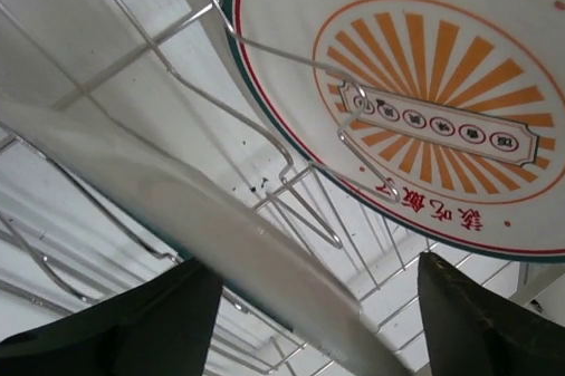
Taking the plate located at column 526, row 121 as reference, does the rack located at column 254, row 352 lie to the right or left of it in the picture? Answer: left
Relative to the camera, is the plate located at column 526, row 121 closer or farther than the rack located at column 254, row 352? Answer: closer
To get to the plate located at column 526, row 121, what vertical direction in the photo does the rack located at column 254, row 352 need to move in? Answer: up
